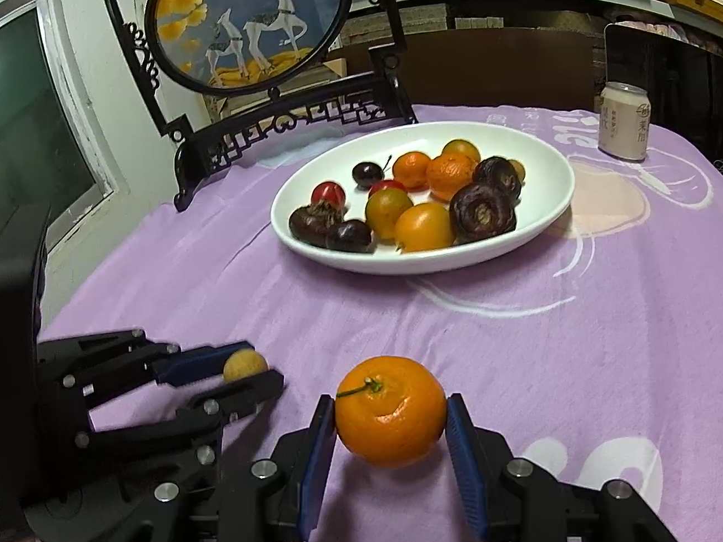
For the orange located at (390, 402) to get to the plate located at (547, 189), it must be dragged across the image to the right.
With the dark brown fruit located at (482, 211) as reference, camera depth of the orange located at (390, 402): closer.
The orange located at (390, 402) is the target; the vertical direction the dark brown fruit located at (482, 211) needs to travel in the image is down.
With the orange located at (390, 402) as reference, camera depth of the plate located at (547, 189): farther.
